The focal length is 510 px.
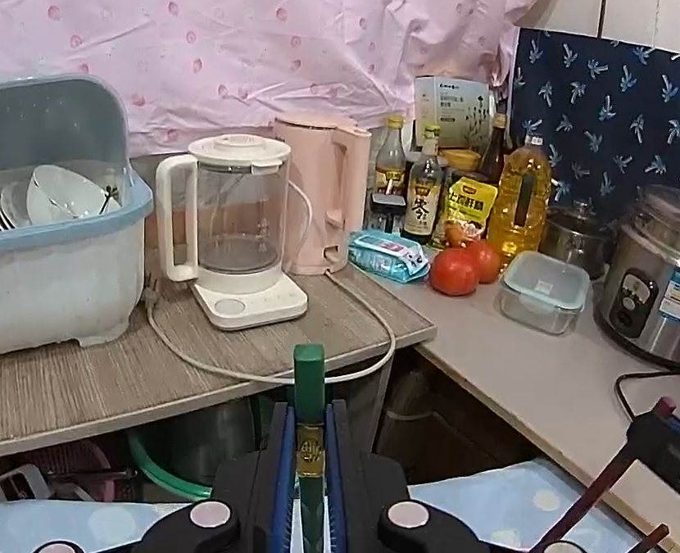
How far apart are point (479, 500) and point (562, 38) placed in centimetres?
102.3

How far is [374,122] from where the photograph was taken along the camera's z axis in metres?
1.030

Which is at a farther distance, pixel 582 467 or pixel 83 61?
pixel 83 61

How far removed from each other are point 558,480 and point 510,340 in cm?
25.9

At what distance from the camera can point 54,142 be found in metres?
0.595

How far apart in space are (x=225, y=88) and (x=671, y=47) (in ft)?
3.196

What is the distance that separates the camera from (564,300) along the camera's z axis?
76.3 cm

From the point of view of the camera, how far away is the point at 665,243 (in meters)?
0.675

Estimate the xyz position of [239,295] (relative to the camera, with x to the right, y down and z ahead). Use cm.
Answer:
(-13.6, 2.5, 67.5)

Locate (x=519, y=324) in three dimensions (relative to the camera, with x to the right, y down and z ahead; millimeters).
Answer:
(300, 79, 806)

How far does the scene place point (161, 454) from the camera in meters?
0.761

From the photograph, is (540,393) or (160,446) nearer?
(540,393)

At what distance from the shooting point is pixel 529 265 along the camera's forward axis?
85.6 centimetres

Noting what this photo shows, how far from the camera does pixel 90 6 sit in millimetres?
591

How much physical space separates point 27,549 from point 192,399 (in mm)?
246

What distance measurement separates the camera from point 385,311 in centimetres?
74.1

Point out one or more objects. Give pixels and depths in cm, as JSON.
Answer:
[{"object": "long green chopstick", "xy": [310, 410], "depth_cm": 11.5}, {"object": "dark sauce bottle", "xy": [423, 201], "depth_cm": 101.9}]
